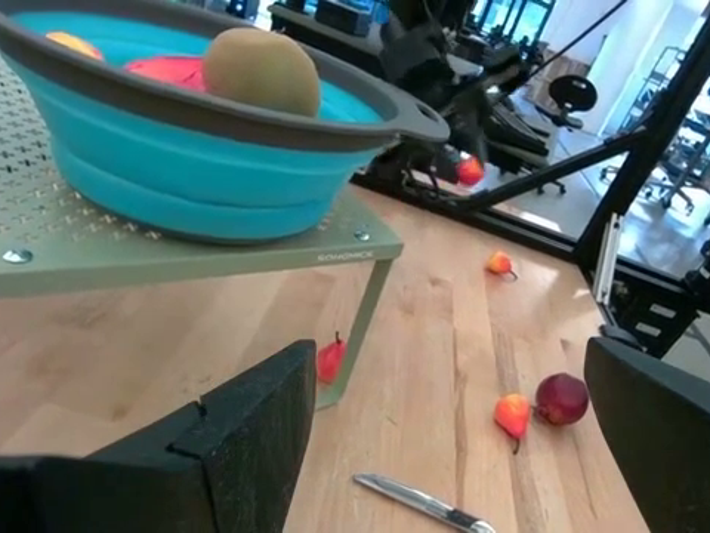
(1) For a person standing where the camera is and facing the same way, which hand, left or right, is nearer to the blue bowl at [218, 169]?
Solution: left
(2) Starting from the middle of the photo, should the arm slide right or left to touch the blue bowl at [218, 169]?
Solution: left
